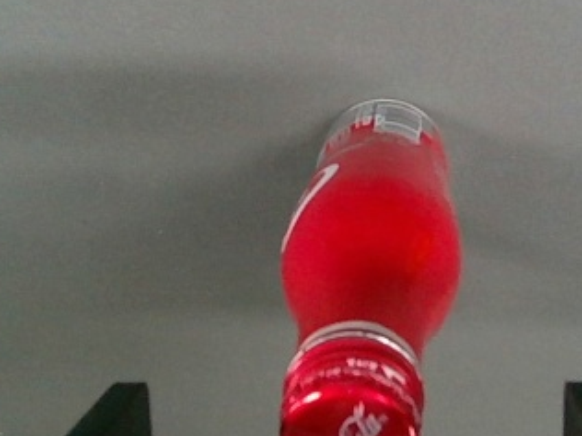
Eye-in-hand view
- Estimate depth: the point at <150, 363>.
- 351mm
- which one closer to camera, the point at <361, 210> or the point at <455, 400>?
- The point at <361, 210>
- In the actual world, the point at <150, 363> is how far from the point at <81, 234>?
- 69mm
